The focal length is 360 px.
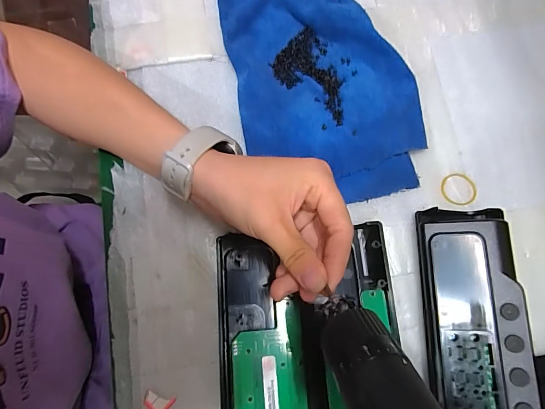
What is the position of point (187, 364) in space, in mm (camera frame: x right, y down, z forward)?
(-67, 127, 288)

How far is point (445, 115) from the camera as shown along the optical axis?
13.41 inches

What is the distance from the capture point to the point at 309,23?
34.6cm

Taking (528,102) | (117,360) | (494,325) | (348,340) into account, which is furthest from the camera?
(528,102)

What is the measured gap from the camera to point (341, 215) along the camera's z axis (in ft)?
0.756

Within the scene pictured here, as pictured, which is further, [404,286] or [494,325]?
[404,286]

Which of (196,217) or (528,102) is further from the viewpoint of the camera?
(528,102)

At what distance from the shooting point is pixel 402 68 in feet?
1.096

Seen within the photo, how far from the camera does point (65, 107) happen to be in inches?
11.15

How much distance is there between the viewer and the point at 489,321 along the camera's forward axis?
262mm

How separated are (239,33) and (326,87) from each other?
98 millimetres

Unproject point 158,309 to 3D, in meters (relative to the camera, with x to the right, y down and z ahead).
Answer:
(-0.093, 0.086, 0.297)

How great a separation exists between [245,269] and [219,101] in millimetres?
159

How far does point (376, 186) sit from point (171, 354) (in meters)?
0.220

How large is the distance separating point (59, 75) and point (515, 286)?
0.379 meters

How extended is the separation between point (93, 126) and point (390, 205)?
25.4cm

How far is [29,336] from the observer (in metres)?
0.250

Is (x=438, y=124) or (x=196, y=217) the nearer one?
(x=196, y=217)

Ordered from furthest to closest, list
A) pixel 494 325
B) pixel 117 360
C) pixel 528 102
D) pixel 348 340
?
1. pixel 528 102
2. pixel 117 360
3. pixel 494 325
4. pixel 348 340

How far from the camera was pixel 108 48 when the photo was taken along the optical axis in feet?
1.158

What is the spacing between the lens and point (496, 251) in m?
0.275

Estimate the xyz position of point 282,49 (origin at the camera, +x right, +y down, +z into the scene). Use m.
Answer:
(0.010, -0.148, 0.347)

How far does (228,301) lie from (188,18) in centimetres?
26.7
